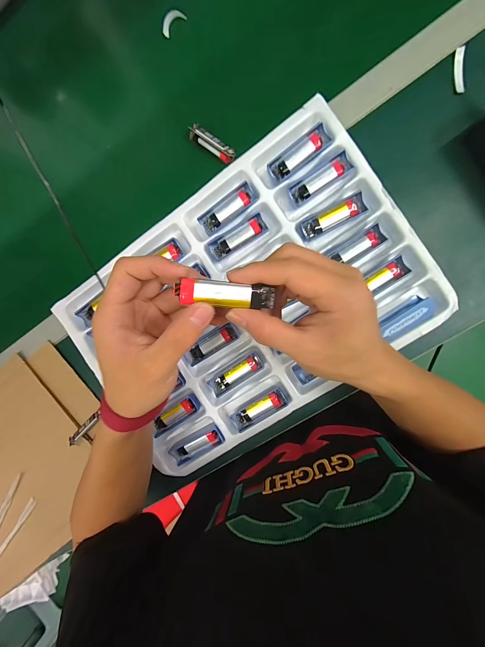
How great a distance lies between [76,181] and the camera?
777 millimetres

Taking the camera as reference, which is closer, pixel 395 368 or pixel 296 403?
pixel 395 368

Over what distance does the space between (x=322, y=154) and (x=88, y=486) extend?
46.3cm

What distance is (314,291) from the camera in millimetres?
164

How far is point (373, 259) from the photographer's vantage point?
0.34 m

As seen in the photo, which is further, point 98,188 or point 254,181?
point 98,188

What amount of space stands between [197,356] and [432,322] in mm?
304

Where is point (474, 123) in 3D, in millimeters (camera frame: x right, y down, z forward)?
(270, -231, 318)

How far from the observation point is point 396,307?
0.34 m

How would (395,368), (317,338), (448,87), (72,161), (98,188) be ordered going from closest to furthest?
(317,338)
(395,368)
(448,87)
(72,161)
(98,188)

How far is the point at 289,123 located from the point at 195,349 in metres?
0.31

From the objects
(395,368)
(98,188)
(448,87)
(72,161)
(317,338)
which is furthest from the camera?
(98,188)

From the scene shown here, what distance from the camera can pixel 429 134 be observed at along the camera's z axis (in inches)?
13.41

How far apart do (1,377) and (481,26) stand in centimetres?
80.0

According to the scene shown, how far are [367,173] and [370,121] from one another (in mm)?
80

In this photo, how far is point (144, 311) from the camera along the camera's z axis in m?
0.21

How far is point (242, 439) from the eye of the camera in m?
0.36

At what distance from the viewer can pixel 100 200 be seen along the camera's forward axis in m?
0.85

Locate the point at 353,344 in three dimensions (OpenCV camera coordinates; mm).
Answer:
(71, 14, 170)

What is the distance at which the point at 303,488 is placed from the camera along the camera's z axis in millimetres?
251

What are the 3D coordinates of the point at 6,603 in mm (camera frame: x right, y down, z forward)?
(-877, 1043, 937)

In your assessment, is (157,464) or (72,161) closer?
(157,464)

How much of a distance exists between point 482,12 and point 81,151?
0.84 meters
